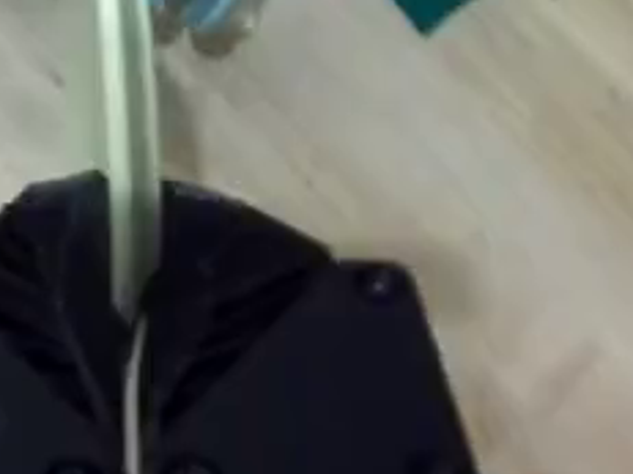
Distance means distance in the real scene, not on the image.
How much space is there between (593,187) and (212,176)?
0.574 feet

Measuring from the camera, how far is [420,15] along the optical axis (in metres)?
0.470

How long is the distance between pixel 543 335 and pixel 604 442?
5.3cm

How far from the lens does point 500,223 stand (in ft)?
1.576

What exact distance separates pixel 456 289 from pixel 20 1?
23.5 centimetres

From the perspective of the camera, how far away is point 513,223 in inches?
18.97

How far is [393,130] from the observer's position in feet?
1.540

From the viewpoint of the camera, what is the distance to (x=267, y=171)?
1.493 feet

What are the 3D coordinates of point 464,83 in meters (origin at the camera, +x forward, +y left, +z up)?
(0.477, -0.066, 0.071)

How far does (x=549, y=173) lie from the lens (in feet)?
1.595

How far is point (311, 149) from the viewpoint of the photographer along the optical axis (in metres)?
0.460

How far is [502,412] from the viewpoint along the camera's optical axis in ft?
1.571

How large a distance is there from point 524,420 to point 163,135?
0.670 feet

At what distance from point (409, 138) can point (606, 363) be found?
0.133m

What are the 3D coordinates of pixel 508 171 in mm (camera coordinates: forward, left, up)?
(482, -85, 31)

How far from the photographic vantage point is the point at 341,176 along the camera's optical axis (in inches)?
18.23

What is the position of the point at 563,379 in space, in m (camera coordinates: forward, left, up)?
(0.486, -0.107, -0.062)
